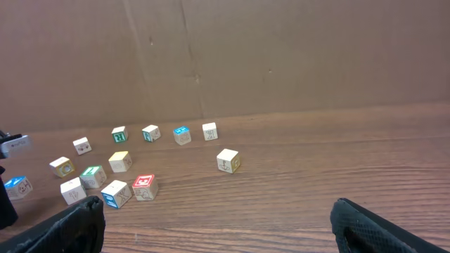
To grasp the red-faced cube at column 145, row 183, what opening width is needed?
Just about 0.04 m.
